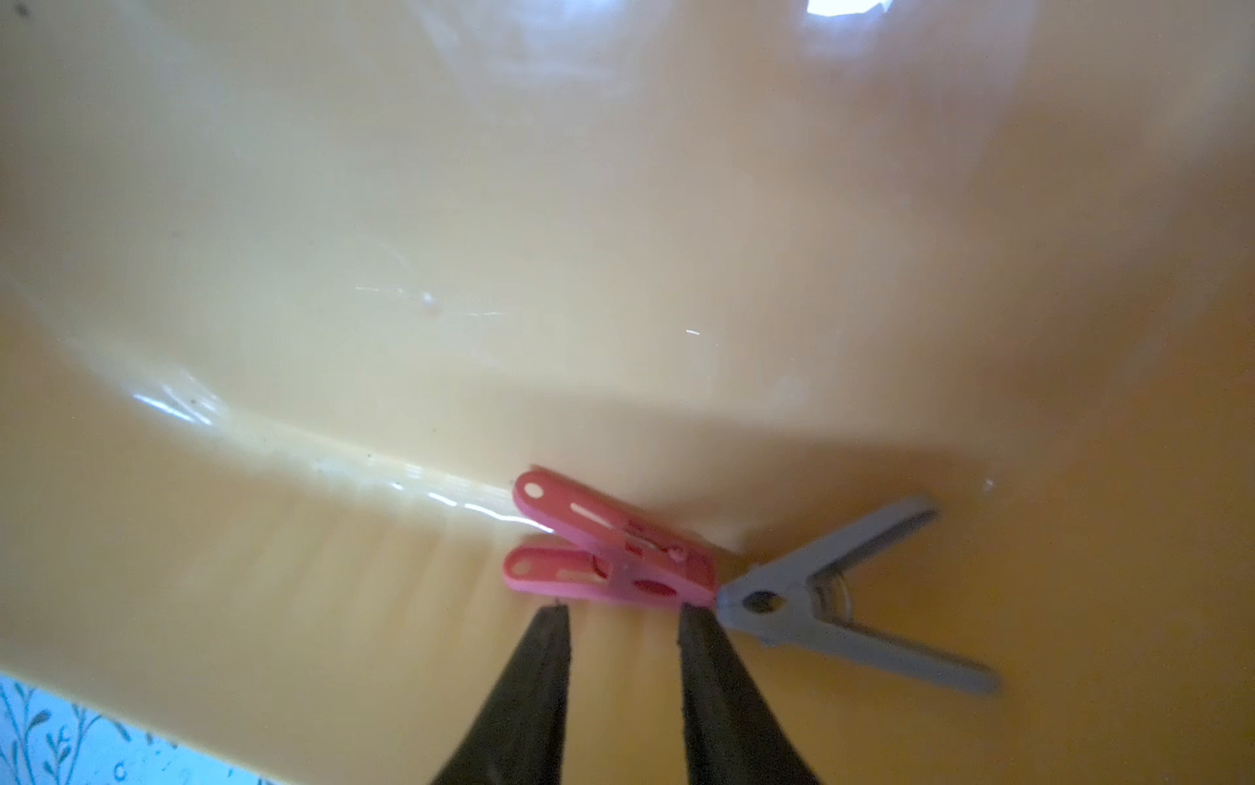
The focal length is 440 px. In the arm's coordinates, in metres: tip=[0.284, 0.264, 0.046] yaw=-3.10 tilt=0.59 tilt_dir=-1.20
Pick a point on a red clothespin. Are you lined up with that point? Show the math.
Red clothespin: at (621, 560)
Spot straight below the gripper: (642, 596)
Gap right in the image ≈ -0.006 m
Gap up in the image ≈ 0.009 m
Image right, in the arm's axes = (cos(yaw), sin(yaw)) = (cos(-3.10), sin(-3.10)) = (-0.999, -0.042)
Image up, in the arm's axes = (-sin(yaw), cos(yaw)) = (0.042, -0.999)
Move = gap right × image right + gap up × image up = -0.006 × (-0.999, -0.042) + 0.009 × (0.042, -0.999) = (0.006, -0.009) m
Goal = tip + move = (0.284, 0.264) + (0.006, -0.009) = (0.290, 0.255) m
Distance to move = √(0.006² + (-0.009)²) = 0.011 m
Lined up (within 0.02 m)? 0.011 < 0.02, so yes
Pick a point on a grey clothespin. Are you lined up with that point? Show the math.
Grey clothespin: at (778, 603)
Spot straight below the gripper: (642, 596)
Gap right in the image ≈ 0.034 m
Gap up in the image ≈ 0.000 m
Image right, in the arm's axes = (cos(yaw), sin(yaw)) = (cos(-3.10), sin(-3.10)) = (-0.999, -0.042)
Image up, in the arm's axes = (-sin(yaw), cos(yaw)) = (0.042, -0.999)
Move = gap right × image right + gap up × image up = 0.034 × (-0.999, -0.042) + 0.000 × (0.042, -0.999) = (-0.034, -0.001) m
Goal = tip + move = (0.284, 0.264) + (-0.034, -0.001) = (0.250, 0.263) m
Distance to move = √((-0.034)² + (-0.001)²) = 0.034 m
Lined up (within 0.02 m)? 0.034 ≥ 0.02, so no
